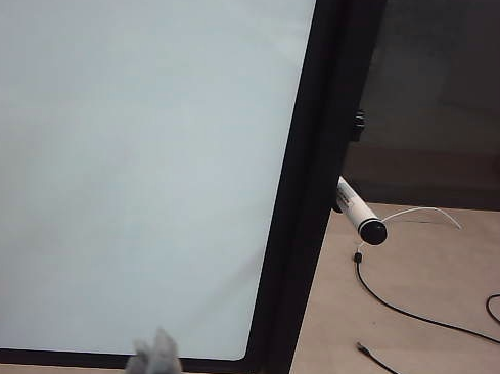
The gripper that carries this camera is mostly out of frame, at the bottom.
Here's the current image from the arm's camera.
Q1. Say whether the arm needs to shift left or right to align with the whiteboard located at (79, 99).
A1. Left

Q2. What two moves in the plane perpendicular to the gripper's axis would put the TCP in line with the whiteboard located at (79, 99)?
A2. Left 6.8 cm, down 2.8 cm

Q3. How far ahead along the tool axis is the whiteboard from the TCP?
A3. 21.3 cm

